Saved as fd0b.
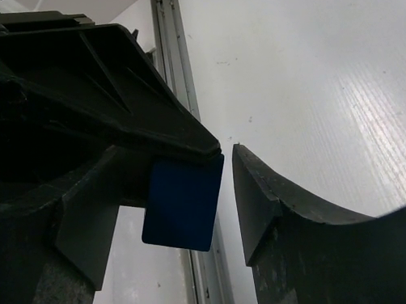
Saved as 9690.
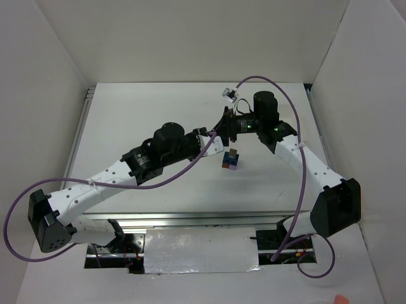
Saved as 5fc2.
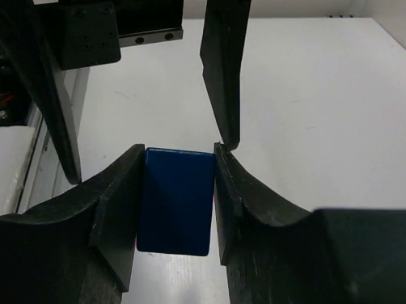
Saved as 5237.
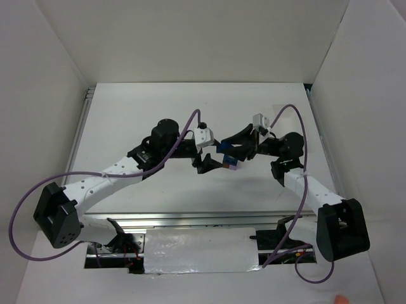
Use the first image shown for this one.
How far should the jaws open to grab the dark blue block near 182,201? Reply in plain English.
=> 28 millimetres
